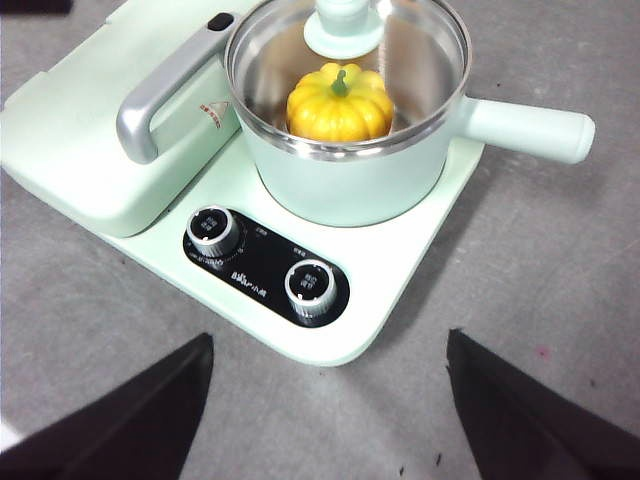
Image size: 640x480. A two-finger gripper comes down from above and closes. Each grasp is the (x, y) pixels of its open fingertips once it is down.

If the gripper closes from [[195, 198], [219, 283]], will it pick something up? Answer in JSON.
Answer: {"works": true}

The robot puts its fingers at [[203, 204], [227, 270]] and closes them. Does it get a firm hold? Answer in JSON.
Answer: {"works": true}

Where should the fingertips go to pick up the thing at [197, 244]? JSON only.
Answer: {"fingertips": [[203, 195], [221, 282]]}

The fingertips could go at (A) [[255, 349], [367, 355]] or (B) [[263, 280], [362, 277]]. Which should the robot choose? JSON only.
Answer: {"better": "B", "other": "misses"}

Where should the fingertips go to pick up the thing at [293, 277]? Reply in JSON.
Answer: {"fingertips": [[260, 292], [365, 290]]}

